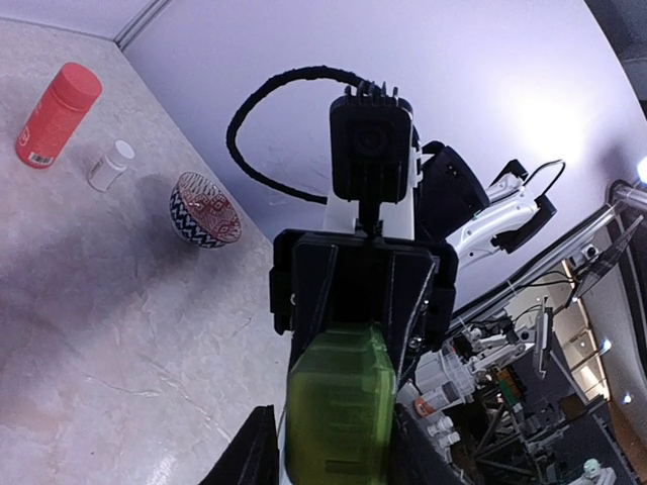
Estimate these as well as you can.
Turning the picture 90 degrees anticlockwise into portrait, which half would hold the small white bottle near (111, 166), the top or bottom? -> bottom
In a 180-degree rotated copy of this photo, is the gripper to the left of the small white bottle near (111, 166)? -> yes
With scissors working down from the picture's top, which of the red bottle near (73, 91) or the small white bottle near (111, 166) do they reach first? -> the red bottle
